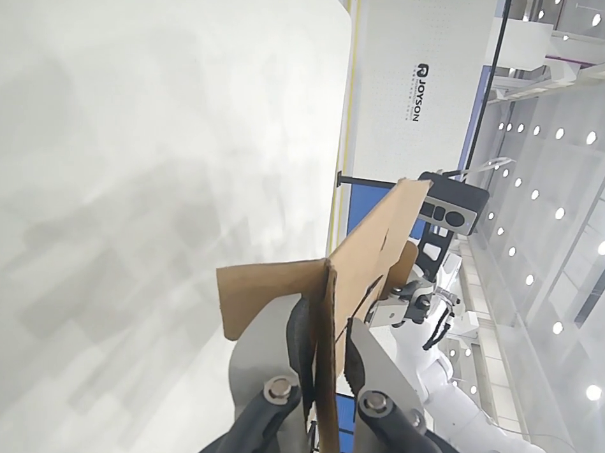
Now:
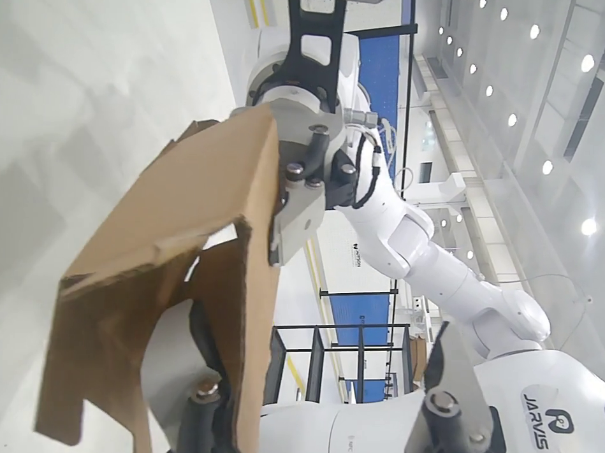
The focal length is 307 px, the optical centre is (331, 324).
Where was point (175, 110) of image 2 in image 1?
[294, 229]
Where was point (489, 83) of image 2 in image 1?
[513, 245]
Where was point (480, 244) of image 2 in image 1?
[485, 382]
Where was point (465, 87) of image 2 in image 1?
[491, 244]
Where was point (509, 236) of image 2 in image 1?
[515, 381]
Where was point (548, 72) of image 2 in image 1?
[567, 249]
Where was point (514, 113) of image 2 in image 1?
[532, 275]
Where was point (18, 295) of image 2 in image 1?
[164, 350]
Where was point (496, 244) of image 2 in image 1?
[500, 387]
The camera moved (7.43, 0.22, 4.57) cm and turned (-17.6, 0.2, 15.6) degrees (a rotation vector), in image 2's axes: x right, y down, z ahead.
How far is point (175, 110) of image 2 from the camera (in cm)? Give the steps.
In image 1: (294, 229)
Lens distortion: too large to triangulate
Estimated depth: about 34.9 cm
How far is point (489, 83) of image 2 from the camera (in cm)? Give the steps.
In image 1: (513, 245)
Lens distortion: too large to triangulate
Estimated depth: about 530.5 cm
